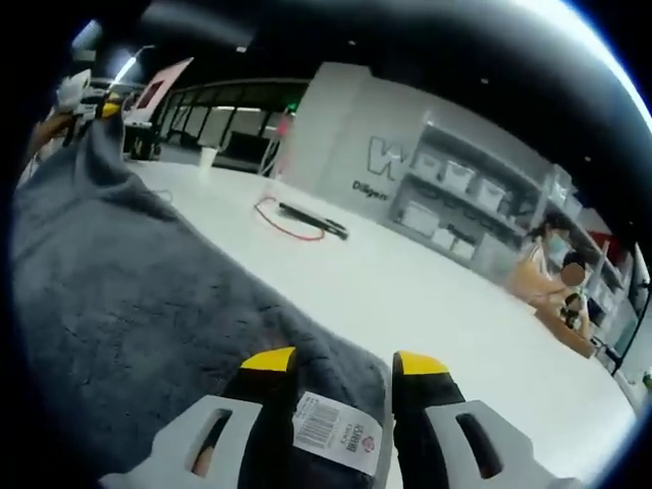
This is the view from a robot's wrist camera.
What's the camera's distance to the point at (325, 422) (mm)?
approx. 93mm

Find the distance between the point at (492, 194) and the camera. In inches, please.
approx. 64.5in

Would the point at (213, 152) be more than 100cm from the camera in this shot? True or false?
false

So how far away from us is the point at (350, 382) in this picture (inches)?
approx. 5.0in

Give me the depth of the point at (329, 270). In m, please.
approx. 0.298m

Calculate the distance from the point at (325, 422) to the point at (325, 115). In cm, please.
approx. 293.4cm

